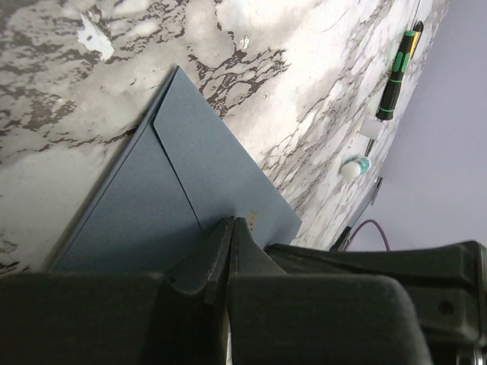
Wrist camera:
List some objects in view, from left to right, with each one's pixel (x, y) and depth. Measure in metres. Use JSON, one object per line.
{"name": "gray envelope", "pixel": [182, 172], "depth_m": 0.105}
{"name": "small white bottle", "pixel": [356, 167], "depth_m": 0.323}
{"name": "green black screwdriver", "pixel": [391, 93], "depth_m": 0.343}

